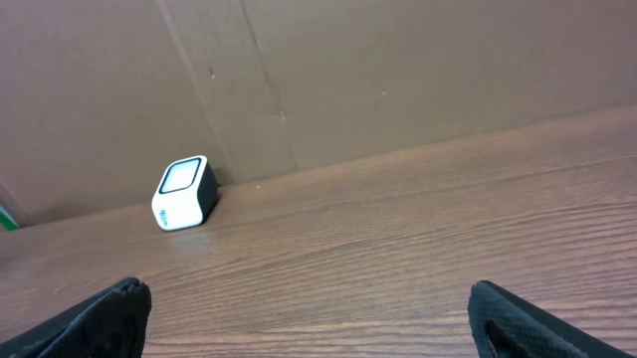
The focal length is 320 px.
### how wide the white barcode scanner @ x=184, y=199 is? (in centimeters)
12.1 cm

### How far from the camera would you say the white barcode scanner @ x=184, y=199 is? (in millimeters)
547 mm

